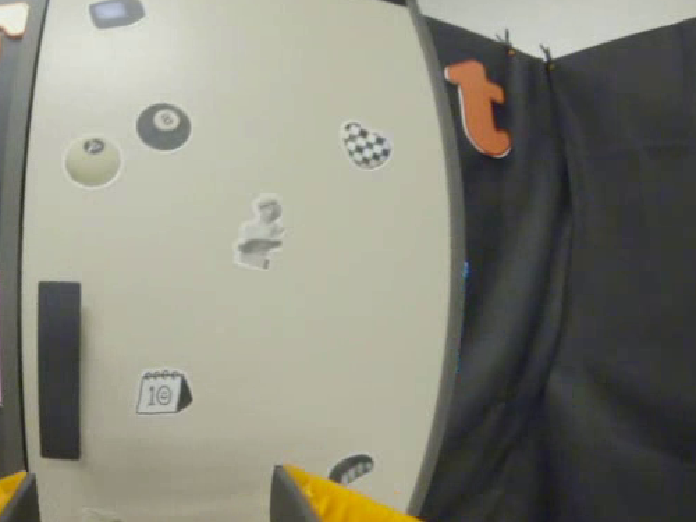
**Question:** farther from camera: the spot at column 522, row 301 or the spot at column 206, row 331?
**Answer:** the spot at column 522, row 301

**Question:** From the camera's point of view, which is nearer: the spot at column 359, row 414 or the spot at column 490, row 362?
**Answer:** the spot at column 359, row 414

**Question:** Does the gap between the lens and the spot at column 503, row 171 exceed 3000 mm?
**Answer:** no

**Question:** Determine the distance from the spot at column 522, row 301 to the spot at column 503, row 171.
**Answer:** 348 mm

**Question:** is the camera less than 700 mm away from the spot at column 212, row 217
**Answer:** yes

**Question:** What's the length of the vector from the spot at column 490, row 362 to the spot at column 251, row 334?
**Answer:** 872 mm

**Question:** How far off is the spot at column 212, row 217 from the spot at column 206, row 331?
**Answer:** 95 mm

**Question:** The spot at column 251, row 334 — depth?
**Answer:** 328 mm

